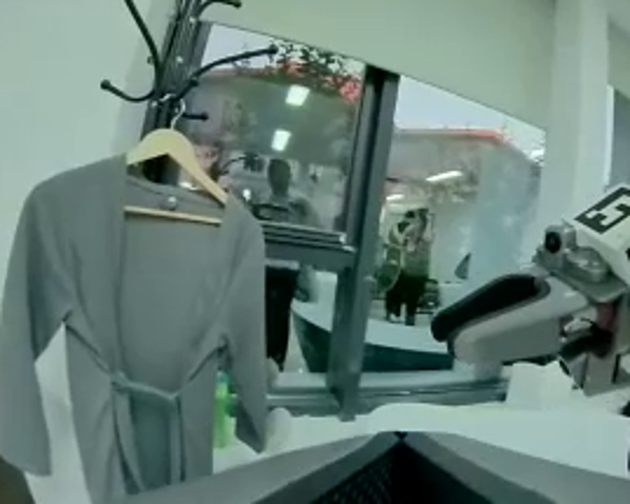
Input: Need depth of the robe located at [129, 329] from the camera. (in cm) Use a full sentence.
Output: The robe located at [129, 329] has a depth from the camera of 64.4 centimeters.
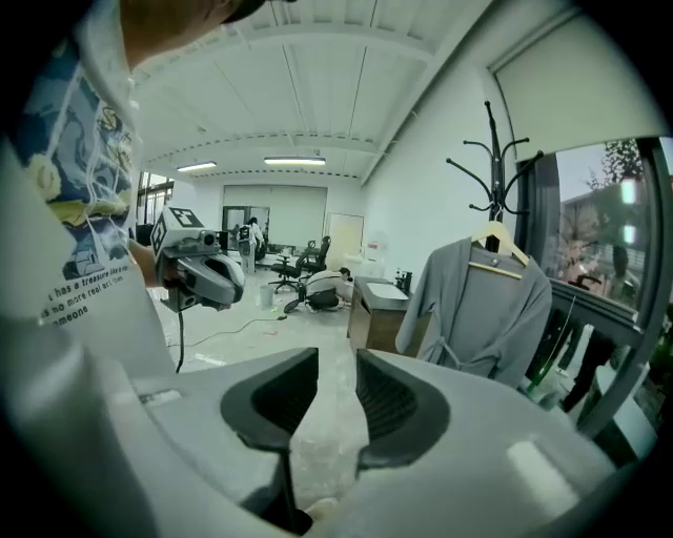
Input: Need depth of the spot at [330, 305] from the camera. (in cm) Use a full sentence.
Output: The spot at [330, 305] has a depth from the camera of 234.0 centimeters.
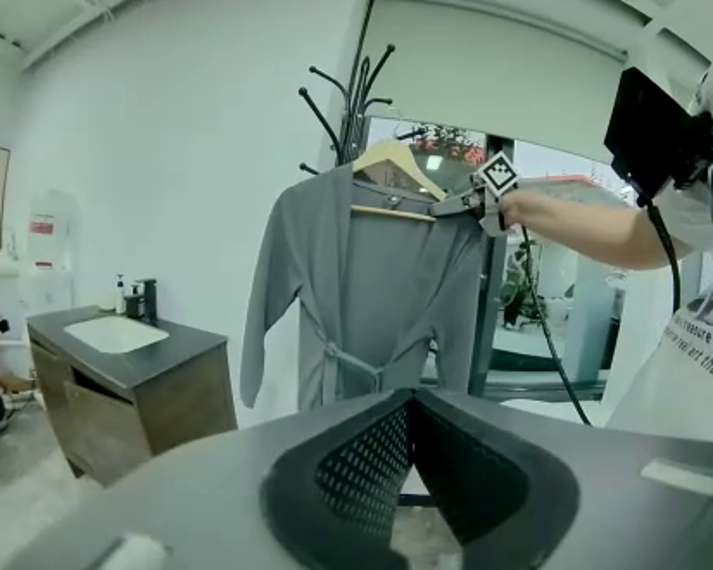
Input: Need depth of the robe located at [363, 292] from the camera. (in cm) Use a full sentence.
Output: The robe located at [363, 292] has a depth from the camera of 57.3 centimeters.
